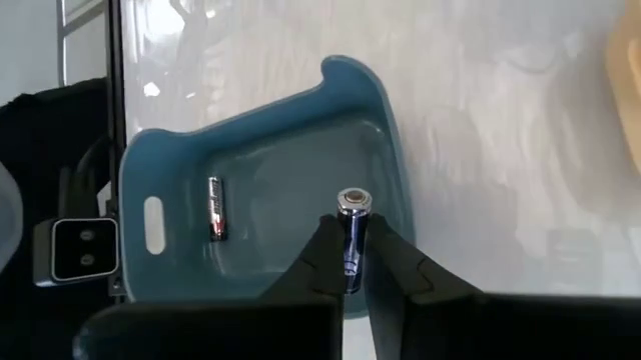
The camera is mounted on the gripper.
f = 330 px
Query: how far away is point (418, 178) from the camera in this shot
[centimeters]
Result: roughly 17 centimeters
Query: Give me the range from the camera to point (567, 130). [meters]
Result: roughly 0.15 meters
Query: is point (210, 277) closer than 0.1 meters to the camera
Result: nope
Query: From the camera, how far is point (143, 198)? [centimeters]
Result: roughly 19 centimeters
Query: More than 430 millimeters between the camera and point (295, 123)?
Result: nope
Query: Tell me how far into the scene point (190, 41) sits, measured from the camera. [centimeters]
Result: roughly 26 centimeters
